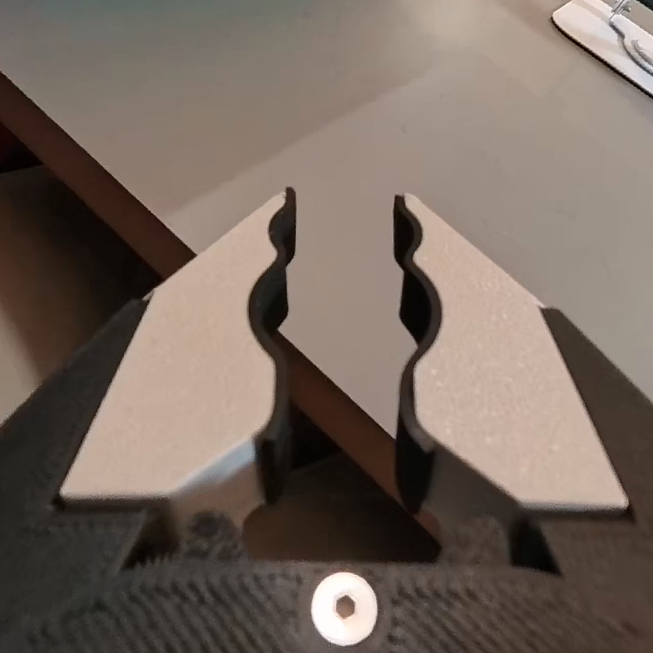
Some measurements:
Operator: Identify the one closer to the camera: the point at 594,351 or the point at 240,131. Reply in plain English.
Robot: The point at 594,351 is in front.
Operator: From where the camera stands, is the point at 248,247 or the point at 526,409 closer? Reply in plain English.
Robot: The point at 526,409 is closest.
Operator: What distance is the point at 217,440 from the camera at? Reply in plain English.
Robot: About 7.4 cm from the camera.
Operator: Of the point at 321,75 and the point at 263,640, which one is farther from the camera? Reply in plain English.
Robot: The point at 321,75 is more distant.
